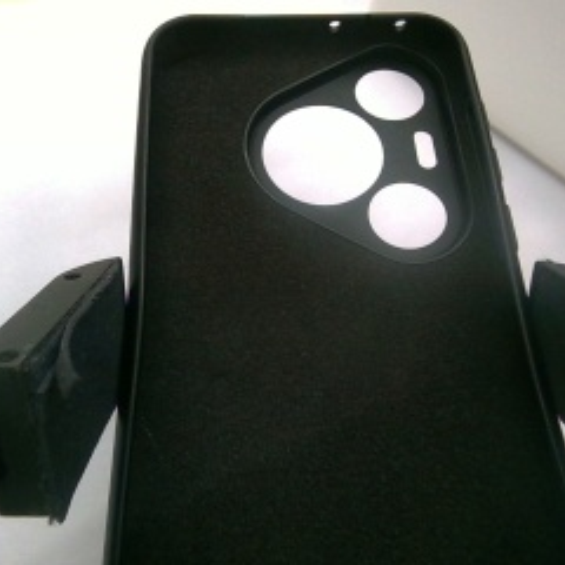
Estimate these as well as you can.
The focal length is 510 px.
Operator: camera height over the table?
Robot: 15.5cm.
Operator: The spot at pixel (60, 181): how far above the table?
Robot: 0.0cm.
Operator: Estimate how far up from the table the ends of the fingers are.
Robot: 6.9cm.
